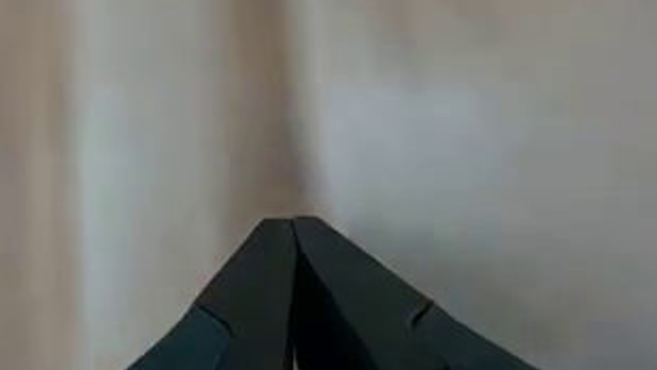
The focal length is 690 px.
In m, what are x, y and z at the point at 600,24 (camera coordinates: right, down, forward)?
(0.043, -0.026, 0.116)

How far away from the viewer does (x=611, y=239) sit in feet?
0.359

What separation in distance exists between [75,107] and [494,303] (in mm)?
80

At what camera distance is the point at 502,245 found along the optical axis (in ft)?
0.363

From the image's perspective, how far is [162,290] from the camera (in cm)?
11.5

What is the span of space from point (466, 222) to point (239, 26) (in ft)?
0.171

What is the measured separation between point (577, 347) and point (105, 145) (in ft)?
0.272

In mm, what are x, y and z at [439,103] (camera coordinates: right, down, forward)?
(18, -14, 116)

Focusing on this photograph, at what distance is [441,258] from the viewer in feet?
0.365

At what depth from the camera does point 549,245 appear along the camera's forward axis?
0.110 m

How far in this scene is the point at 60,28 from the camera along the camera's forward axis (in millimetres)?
127

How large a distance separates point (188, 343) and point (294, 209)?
52mm

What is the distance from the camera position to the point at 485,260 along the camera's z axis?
0.363ft

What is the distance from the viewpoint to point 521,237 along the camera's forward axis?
0.111 meters

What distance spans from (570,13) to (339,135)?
43mm

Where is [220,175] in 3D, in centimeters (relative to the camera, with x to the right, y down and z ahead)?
(-1.9, -0.2, 11.8)

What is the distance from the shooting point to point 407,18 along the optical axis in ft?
0.394

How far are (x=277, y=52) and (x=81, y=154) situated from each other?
40mm
